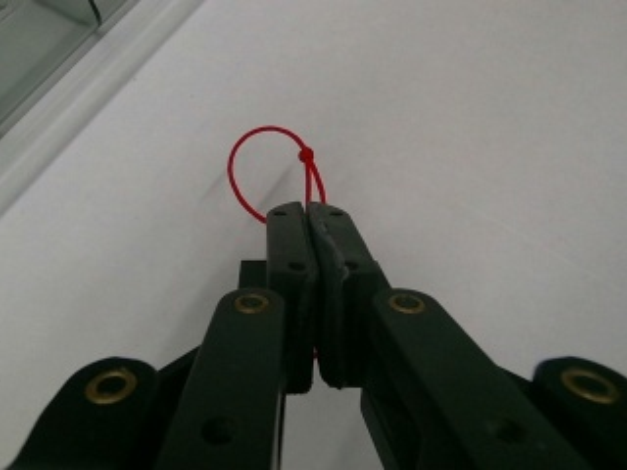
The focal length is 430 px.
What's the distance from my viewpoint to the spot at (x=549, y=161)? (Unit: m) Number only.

0.153

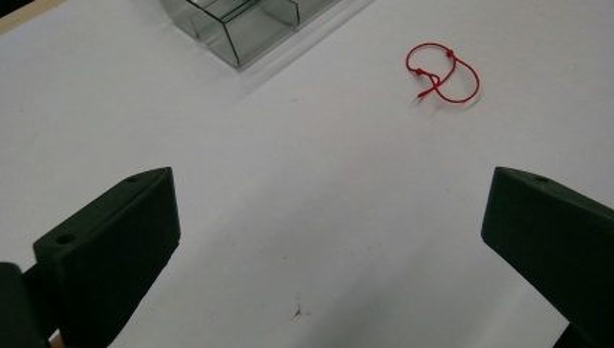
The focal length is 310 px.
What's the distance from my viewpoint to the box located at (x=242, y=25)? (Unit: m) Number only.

0.213

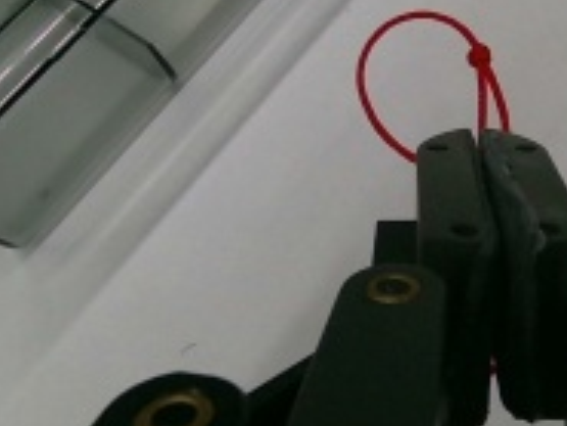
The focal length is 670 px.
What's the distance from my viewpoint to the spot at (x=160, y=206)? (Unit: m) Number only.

0.193

